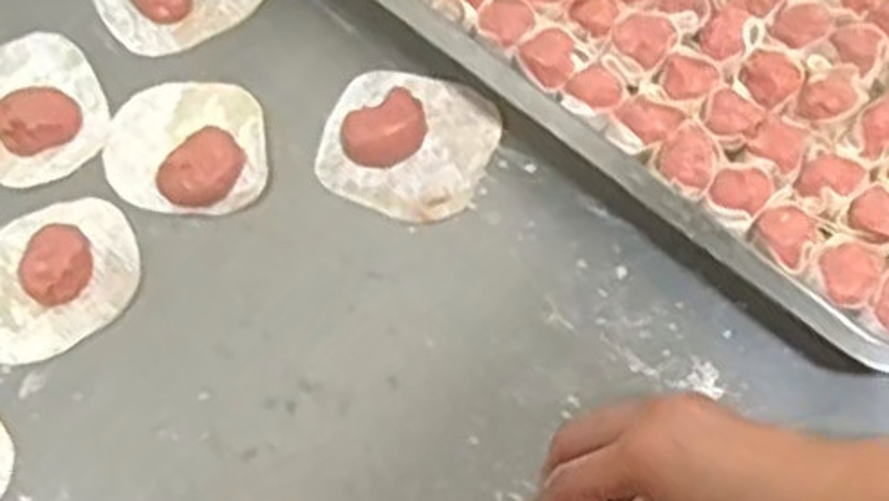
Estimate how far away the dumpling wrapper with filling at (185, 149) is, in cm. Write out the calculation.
Opposite edges: (101, 154), (268, 154)
Physical span ≈ 8.4 cm
Apparent span = 268 - 101 = 167 px
Focal length ≈ 1120 px
Distance from the camera = focal length * physical span / apparent span = 1120 * 8.4 / 167 = 56.3 cm
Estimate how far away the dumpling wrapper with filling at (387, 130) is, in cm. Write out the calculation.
Opposite edges: (330, 113), (484, 177)
Physical span ≈ 8.2 cm
Apparent span = sqrt((484 - 330)^2 + (177 - 113)^2) = 167 px
Distance from the camera = focal length * physical span / apparent span = 1120 * 8.2 / 167 = 55.0 cm
